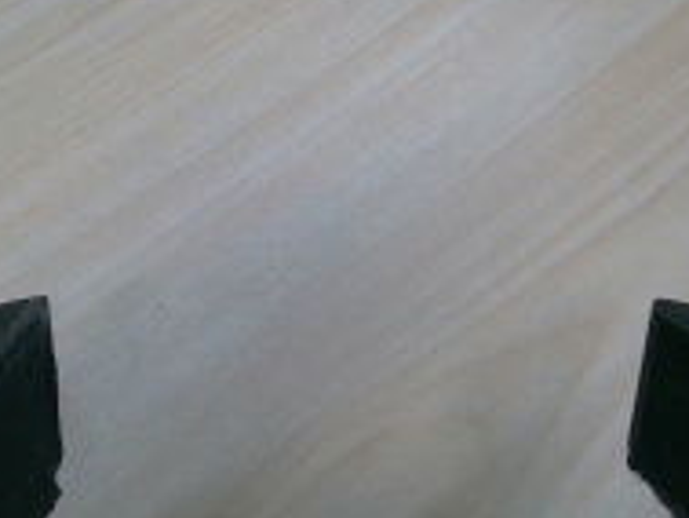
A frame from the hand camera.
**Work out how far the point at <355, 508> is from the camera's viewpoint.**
5.2 inches

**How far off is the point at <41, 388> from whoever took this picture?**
3.6 inches

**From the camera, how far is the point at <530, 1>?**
7.3 inches

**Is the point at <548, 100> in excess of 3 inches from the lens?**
yes

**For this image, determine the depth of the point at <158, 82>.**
6.7 inches

